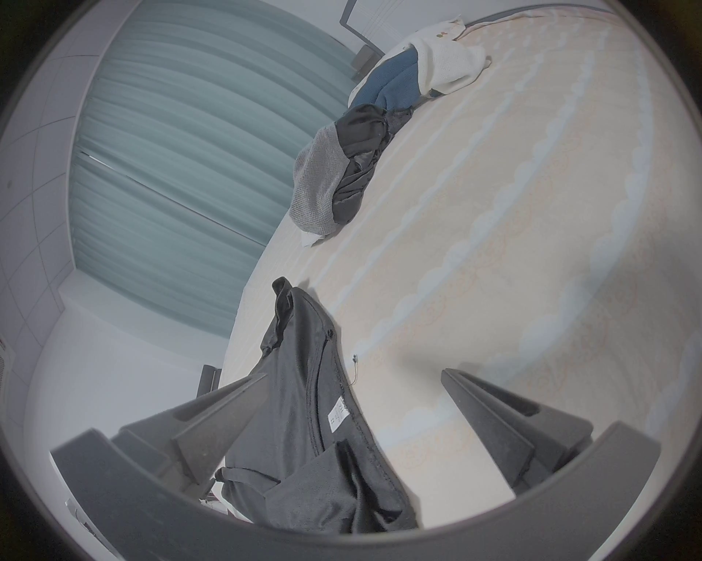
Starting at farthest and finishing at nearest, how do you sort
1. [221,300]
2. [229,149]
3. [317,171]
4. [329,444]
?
[221,300]
[229,149]
[317,171]
[329,444]

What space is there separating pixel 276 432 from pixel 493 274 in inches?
11.79

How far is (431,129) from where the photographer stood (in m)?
0.21

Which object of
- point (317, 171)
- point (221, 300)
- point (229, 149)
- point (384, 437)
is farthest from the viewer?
point (221, 300)

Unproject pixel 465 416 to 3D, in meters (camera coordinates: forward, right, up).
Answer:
(0.066, 0.052, -0.061)

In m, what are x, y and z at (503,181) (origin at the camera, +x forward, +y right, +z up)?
(0.109, 0.116, 0.075)

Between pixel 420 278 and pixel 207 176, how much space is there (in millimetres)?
1780

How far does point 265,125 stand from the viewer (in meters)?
1.06

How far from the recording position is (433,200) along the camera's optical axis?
166 mm

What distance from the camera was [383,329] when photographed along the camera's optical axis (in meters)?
0.16

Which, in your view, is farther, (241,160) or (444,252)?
(241,160)

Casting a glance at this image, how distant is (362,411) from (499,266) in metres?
0.15

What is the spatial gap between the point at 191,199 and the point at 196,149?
0.43 m

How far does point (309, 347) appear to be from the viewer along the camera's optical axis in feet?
0.74

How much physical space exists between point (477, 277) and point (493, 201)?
62 mm

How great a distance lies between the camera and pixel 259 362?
0.37 metres

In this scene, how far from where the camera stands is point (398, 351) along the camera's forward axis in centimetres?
13.5

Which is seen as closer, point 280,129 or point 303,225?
point 303,225

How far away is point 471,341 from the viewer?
0.318 feet

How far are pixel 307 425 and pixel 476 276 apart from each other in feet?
0.70

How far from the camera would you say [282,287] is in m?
0.30

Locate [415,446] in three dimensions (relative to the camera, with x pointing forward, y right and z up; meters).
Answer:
(0.092, 0.040, -0.103)

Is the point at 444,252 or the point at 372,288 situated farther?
the point at 372,288
